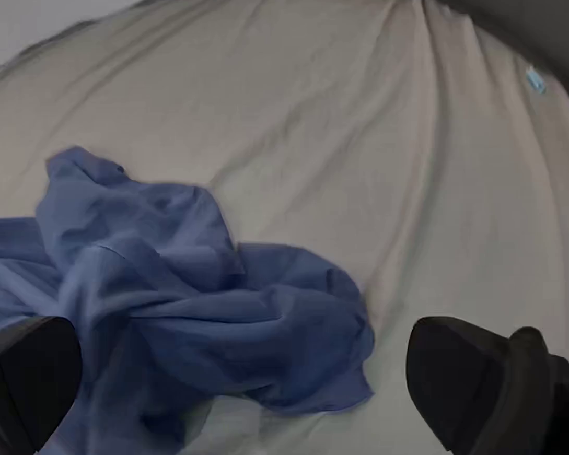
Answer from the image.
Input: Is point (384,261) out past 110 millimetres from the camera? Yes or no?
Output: yes
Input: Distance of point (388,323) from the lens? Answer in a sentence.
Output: The estimated depth of point (388,323) from the camera is 20.1 centimetres.
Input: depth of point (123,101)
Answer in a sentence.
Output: Point (123,101) lies at roughly 39.0 centimetres from the camera.
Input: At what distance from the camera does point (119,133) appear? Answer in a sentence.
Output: Measured from the camera, point (119,133) is 34.2 centimetres away.
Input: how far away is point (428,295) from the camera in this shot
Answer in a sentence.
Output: From the viewpoint of this photo, point (428,295) is 20.7 centimetres away.
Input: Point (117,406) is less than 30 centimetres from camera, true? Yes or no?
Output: yes
